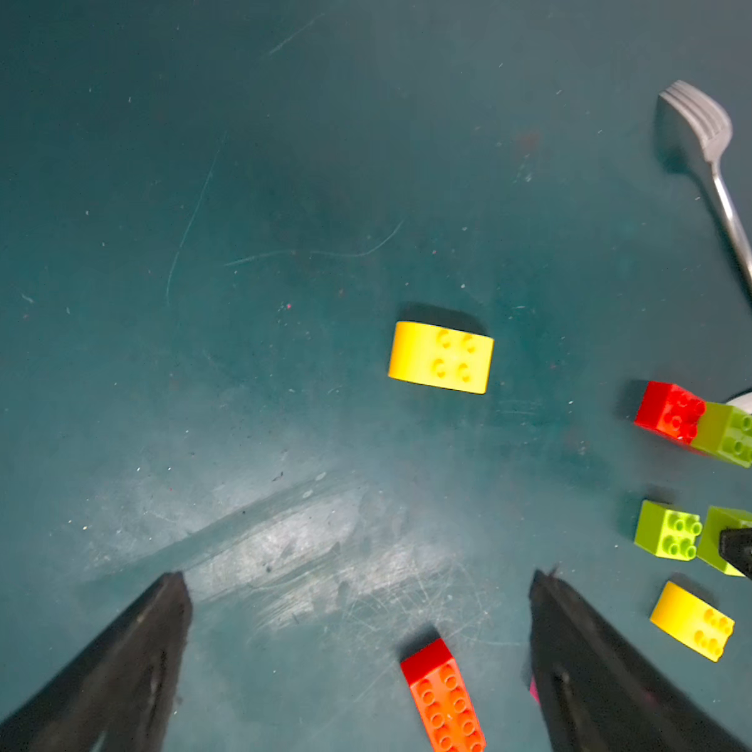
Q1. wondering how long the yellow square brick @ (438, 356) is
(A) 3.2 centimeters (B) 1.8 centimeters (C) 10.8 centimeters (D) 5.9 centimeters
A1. D

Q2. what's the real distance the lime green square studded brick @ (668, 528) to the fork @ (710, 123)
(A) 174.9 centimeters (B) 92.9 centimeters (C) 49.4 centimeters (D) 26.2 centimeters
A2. D

